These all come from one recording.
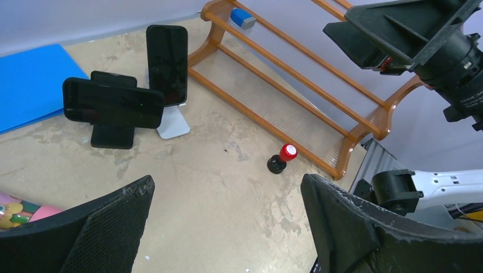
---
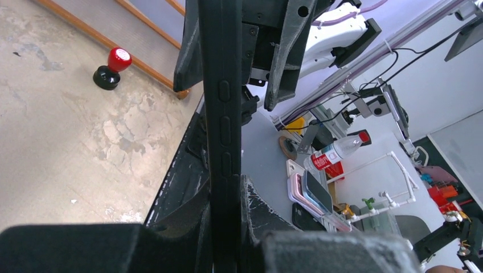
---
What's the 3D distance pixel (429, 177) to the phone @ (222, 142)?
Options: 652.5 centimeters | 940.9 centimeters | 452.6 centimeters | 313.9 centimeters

313.9 centimeters

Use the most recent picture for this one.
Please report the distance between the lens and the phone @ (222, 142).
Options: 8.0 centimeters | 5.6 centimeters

8.0 centimeters

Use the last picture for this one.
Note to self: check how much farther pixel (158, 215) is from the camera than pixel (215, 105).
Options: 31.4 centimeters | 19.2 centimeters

31.4 centimeters

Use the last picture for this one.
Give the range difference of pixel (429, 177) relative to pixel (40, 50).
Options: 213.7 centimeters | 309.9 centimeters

213.7 centimeters

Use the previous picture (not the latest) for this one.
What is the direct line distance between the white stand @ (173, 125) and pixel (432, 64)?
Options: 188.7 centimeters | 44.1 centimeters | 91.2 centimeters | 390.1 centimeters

44.1 centimeters

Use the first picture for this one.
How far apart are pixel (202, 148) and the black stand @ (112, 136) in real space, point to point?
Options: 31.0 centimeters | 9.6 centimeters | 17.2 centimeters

17.2 centimeters

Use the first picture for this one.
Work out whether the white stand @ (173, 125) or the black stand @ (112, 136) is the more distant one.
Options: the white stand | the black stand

the white stand

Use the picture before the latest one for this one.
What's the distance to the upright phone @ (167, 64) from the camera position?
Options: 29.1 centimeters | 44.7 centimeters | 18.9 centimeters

44.7 centimeters

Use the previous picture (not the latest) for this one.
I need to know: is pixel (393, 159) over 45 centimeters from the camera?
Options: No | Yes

Yes

